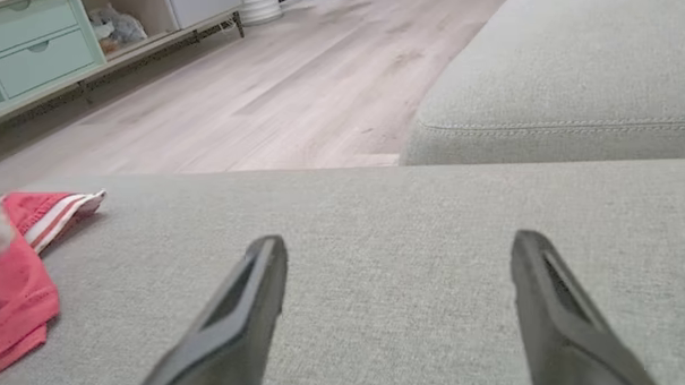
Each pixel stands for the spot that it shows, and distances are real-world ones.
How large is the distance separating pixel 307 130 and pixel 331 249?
1.313 meters

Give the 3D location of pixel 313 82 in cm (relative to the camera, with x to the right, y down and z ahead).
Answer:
(-10.2, -39.3, 202.0)

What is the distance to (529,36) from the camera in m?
0.652

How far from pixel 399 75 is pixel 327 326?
5.536 ft

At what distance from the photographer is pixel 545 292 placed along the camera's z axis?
0.083 metres

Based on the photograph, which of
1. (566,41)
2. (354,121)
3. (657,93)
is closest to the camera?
(657,93)

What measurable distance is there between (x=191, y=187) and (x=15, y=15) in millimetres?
1959

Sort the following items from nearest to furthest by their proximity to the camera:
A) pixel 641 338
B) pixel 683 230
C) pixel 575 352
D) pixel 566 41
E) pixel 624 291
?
pixel 575 352 → pixel 641 338 → pixel 624 291 → pixel 683 230 → pixel 566 41

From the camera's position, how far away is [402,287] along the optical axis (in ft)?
0.847

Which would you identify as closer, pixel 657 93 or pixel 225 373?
pixel 225 373

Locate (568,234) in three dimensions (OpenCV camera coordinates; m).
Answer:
(0.112, 0.021, 0.266)

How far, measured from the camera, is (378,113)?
1589 mm

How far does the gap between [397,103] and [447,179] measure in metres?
1.291

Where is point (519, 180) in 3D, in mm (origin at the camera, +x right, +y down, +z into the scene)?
(109, -7, 337)

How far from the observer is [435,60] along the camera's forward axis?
1.915m

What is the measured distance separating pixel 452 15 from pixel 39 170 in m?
1.725

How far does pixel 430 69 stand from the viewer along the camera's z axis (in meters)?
1.855

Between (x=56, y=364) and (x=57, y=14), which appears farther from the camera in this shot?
(x=57, y=14)

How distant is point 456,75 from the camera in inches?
24.74

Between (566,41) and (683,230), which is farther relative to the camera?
(566,41)

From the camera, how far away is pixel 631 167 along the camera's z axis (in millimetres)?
325

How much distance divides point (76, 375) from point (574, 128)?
1.426 ft

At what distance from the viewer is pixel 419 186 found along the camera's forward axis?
0.357 m
